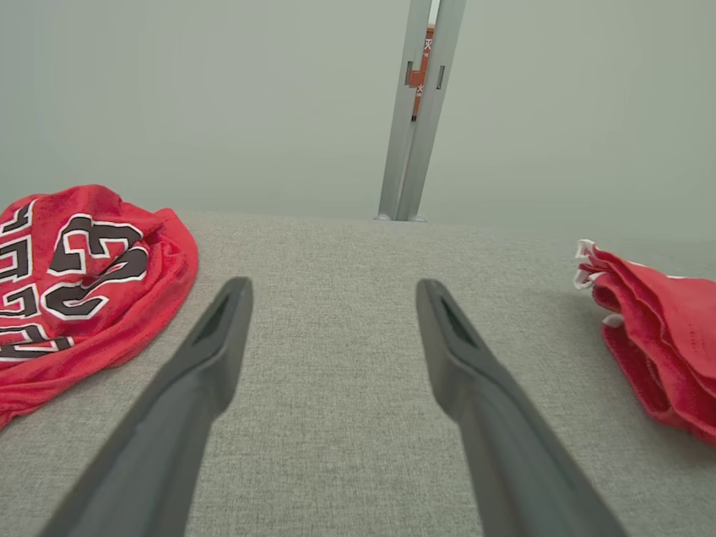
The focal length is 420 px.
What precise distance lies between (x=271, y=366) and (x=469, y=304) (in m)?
0.16

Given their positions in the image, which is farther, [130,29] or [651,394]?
[130,29]

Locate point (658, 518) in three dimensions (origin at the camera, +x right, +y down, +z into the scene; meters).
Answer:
(0.144, 0.120, 0.202)

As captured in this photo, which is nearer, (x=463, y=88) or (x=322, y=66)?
(x=322, y=66)

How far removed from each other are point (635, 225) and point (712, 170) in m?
0.16

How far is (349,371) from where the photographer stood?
0.816 ft

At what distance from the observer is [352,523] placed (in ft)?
0.59

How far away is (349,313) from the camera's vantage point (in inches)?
11.56

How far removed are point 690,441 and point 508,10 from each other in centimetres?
61.7

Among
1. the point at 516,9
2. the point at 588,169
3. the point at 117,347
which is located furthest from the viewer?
the point at 588,169

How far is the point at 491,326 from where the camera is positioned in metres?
0.30

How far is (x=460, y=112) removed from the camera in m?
0.70

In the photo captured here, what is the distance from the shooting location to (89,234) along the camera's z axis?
0.25 meters

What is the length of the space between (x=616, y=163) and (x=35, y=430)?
2.972 ft

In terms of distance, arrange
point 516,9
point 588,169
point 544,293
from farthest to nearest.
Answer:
point 588,169 > point 516,9 > point 544,293

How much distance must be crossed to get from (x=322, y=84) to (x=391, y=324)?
19.22 inches

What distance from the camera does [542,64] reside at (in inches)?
26.41

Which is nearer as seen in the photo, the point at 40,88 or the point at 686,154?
the point at 40,88

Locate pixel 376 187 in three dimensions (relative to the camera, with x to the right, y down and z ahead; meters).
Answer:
(0.033, -0.146, 0.746)

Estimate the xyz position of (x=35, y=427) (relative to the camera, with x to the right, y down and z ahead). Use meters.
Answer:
(-0.164, 0.081, 0.191)

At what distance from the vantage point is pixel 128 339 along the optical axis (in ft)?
0.77

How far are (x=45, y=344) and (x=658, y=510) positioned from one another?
328 mm

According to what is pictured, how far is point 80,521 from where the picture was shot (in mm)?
49
